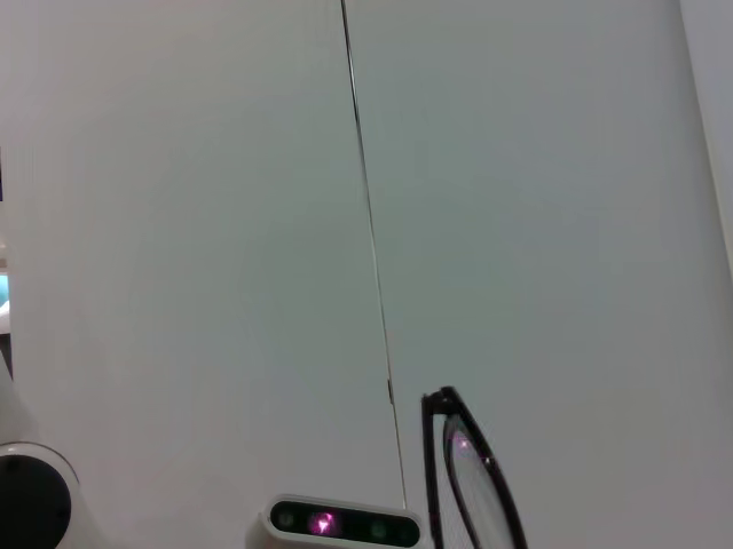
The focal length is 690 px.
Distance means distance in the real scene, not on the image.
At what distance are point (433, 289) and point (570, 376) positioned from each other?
0.536 feet

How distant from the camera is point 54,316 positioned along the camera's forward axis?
0.667 meters

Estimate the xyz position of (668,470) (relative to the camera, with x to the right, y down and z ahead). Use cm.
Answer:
(29.1, 19.3, 69.3)

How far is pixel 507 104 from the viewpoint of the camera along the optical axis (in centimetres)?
72.7

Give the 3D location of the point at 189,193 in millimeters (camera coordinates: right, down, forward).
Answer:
(-182, -81, 684)

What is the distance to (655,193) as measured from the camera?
726 mm

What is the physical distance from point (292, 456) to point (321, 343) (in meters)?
0.112

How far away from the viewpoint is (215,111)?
2.266ft

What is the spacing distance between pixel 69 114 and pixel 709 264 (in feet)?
2.159

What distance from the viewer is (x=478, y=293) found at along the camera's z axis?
703mm

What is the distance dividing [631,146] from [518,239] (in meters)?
0.157

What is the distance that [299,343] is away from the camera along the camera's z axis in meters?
0.684

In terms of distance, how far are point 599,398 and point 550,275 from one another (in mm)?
133

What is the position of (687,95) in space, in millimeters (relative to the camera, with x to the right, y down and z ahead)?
(333, -193, 744)

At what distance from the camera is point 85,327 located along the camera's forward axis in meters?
0.667

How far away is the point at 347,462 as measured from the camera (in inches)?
26.67

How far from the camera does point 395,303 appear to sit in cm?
69.6

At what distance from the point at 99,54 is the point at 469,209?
0.396 meters
